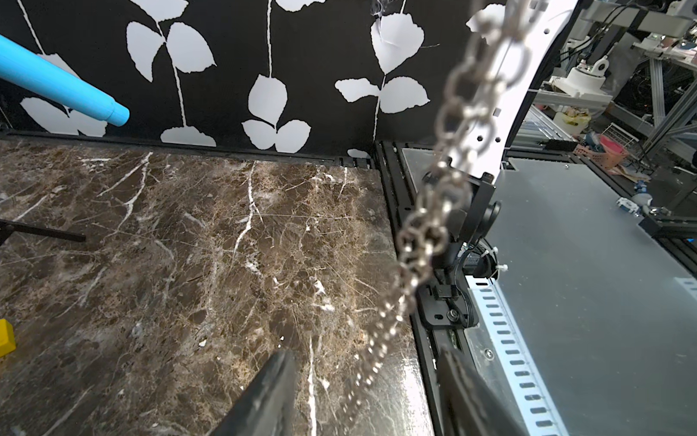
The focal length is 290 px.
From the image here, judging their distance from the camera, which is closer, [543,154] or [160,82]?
[160,82]

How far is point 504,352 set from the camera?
0.34m

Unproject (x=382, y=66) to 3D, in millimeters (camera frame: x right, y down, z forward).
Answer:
(65, -270, 530)

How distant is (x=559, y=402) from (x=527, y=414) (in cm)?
4.4

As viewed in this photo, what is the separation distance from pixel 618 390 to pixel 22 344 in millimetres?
618

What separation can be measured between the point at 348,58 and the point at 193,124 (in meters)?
0.34

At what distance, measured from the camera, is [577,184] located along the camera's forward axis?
623mm

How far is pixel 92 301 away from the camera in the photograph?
0.33 metres

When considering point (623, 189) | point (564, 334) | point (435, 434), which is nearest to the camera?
point (435, 434)

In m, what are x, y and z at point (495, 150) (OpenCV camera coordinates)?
(0.157, -0.068, 0.296)

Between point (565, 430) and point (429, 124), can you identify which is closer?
point (565, 430)

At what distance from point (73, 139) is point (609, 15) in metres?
1.01

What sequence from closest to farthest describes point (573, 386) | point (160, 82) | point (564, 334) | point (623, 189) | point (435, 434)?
point (435, 434) < point (573, 386) < point (564, 334) < point (160, 82) < point (623, 189)

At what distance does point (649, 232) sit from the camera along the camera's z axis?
1.734 feet

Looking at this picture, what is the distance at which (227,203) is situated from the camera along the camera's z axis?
17.94 inches

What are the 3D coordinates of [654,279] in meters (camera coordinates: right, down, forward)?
(0.499, 0.094, 0.448)

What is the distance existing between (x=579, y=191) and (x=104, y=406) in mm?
819

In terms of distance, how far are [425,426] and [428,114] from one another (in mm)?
510

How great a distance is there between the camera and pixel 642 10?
467 mm

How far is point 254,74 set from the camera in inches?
21.04

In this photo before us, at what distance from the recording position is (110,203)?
17.00 inches

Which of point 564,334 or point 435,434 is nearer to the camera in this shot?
point 435,434

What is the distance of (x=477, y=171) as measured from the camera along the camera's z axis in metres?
0.29
